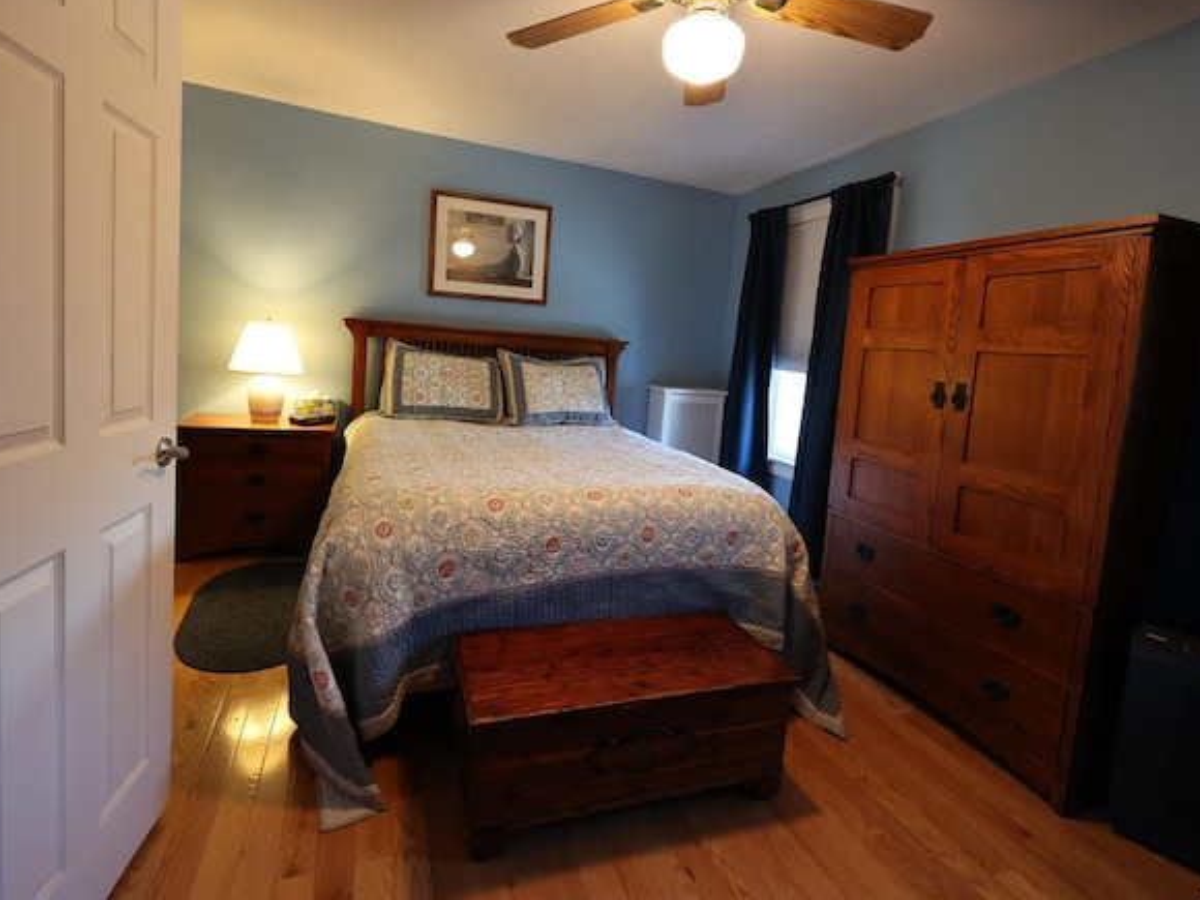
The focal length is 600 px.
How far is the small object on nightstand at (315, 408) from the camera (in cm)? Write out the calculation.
Opposite edges: (289, 413), (337, 408)
True size ≈ 26.1 cm
Apparent size = sqrt((337 - 289)^2 + (413 - 408)^2) = 48 px
Depth = focal length * true size / apparent size = 600 * 26.1 / 48 = 326.2 cm
